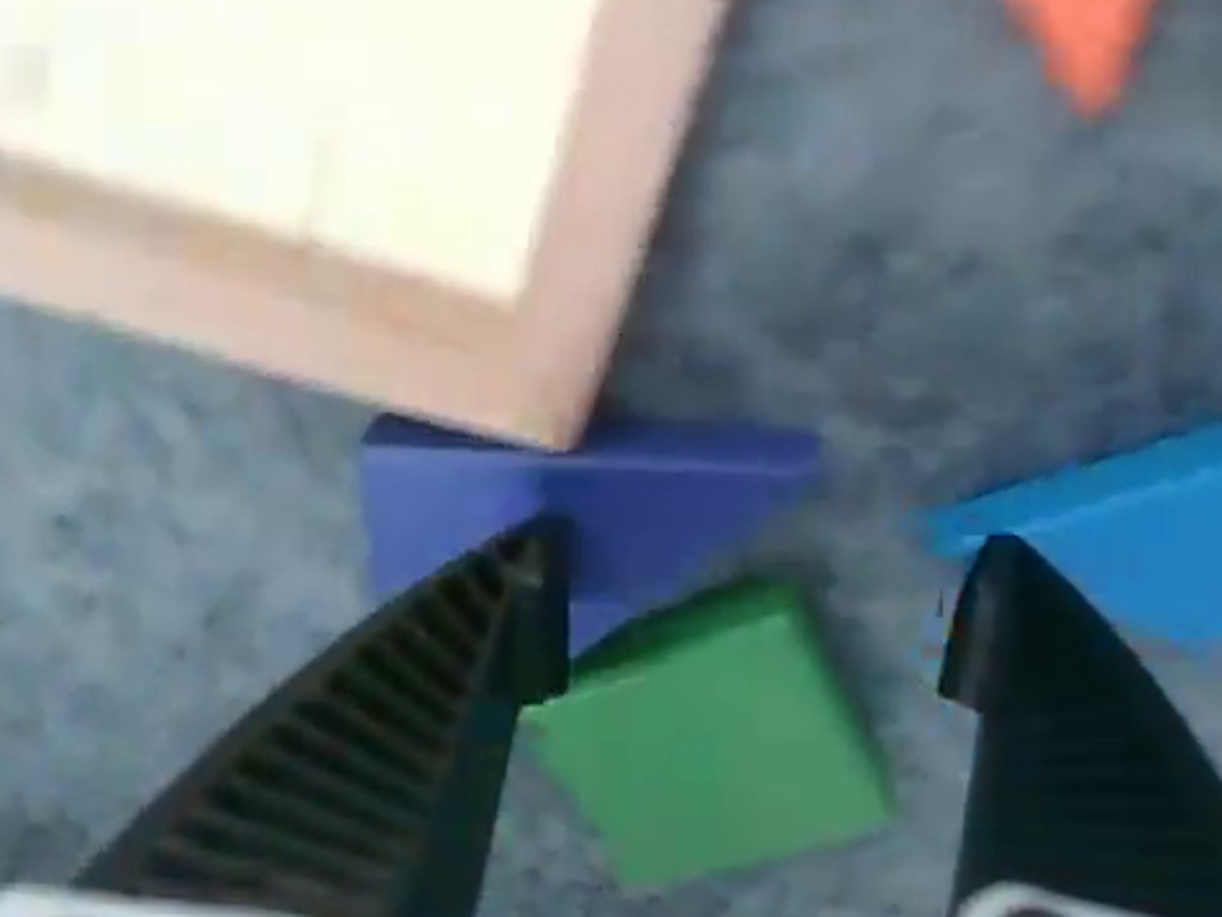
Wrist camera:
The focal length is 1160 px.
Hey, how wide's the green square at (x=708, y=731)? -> 3.6 cm
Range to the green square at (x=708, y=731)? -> 13.7 cm
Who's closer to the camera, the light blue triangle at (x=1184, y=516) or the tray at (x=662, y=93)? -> the tray
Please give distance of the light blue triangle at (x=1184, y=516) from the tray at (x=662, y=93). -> 7.1 cm
